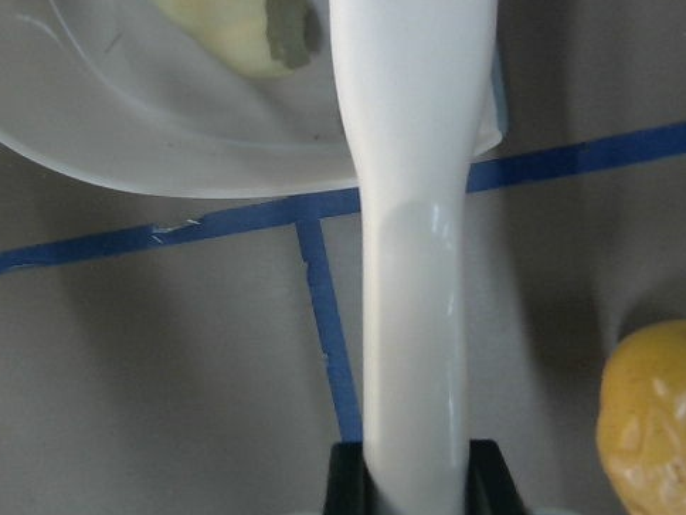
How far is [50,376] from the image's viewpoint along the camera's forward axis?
0.986ft

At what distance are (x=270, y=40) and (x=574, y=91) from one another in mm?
101

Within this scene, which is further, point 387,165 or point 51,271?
point 51,271

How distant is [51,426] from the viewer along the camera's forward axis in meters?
0.308

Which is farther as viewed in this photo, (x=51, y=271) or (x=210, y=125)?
(x=51, y=271)

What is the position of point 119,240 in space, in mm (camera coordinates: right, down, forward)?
(-91, -7, 272)

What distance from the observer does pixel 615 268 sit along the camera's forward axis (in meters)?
0.218

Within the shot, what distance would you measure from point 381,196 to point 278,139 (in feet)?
0.303

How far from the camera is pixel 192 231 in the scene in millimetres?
261

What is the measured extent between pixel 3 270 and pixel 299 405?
0.144 meters

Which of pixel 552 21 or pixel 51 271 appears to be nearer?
pixel 552 21

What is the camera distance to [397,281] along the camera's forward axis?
15.0 centimetres

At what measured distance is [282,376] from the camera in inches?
10.47

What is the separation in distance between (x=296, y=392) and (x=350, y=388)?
0.075ft

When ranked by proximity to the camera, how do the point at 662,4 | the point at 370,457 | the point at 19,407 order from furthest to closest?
1. the point at 19,407
2. the point at 662,4
3. the point at 370,457

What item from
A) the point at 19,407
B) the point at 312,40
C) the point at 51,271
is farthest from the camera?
the point at 19,407

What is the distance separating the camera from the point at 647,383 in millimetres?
190

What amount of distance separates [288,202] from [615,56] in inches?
4.81

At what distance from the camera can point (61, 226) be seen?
0.278 m

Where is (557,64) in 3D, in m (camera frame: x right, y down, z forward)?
(0.069, -0.062, 0.208)

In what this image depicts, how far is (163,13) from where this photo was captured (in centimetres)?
23.5

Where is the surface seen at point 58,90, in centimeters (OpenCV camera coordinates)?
(-9.9, -5.8, 23.1)

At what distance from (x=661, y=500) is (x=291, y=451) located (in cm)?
14.3
